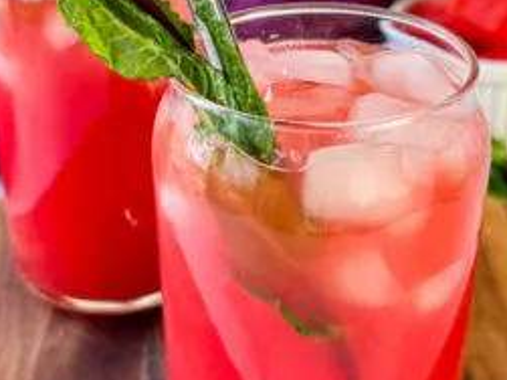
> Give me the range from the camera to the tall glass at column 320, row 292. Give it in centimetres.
40.3 centimetres
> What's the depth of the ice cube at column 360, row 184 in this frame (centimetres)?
39.5 centimetres
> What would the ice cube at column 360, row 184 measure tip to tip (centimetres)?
2.8 centimetres
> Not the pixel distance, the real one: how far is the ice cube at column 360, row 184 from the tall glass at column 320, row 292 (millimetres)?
27 millimetres
